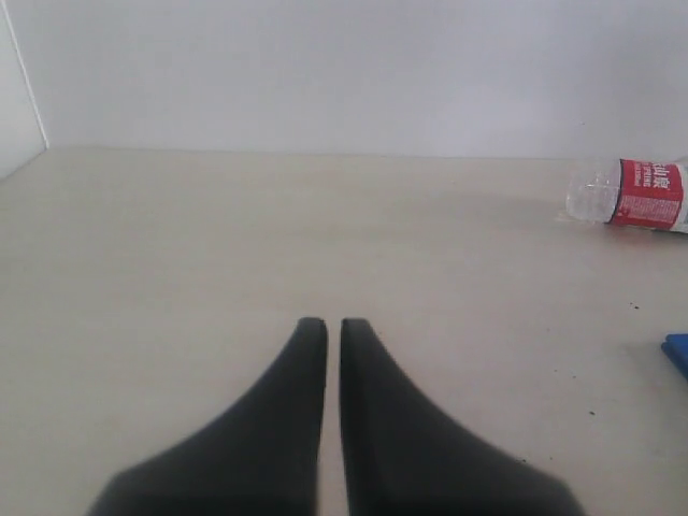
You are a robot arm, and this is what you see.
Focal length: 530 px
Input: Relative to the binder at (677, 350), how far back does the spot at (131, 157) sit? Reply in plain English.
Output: That's about 0.315 m.
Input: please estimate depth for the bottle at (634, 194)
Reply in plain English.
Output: 0.487 m or so.
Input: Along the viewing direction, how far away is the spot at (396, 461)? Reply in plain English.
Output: It's about 0.060 m away.
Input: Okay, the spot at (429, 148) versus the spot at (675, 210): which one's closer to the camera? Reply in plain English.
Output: The spot at (675, 210) is the nearer one.
